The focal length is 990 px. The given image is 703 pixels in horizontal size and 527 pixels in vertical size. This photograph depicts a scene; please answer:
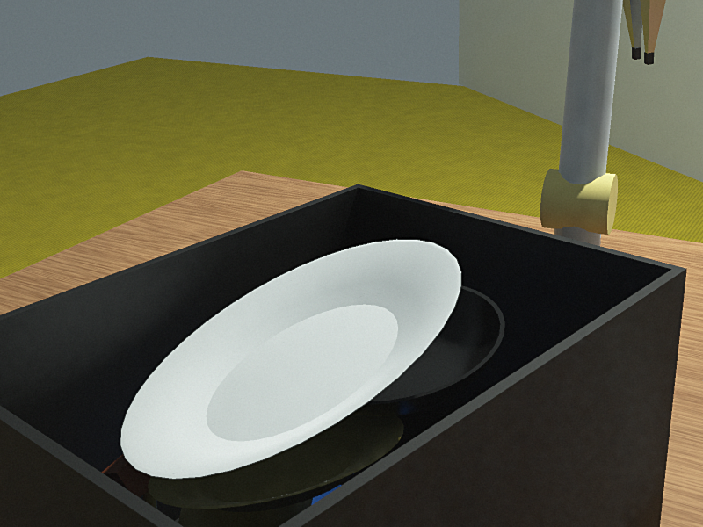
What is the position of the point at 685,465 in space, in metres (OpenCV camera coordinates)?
(0.280, 0.170, 0.828)

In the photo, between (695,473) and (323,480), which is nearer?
(323,480)

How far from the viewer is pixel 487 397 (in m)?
0.514

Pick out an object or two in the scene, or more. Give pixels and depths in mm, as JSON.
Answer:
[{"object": "plate", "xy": [291, 358], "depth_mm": 638}]

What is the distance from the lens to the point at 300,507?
2.128 ft

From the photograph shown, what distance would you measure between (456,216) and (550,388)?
246mm

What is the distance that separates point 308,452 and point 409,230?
0.823 feet

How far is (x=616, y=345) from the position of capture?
60.8 centimetres

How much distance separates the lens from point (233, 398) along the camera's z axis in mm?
628

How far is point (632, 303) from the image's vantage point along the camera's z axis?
613 mm

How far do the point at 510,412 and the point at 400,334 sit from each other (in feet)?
0.307

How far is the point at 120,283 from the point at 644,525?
41.4cm

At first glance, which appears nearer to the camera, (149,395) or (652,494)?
(149,395)

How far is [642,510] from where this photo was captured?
2.321 feet

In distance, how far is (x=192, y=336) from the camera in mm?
700

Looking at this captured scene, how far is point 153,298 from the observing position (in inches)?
27.88

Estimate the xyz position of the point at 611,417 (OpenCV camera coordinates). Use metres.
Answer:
(0.165, 0.098, 0.628)
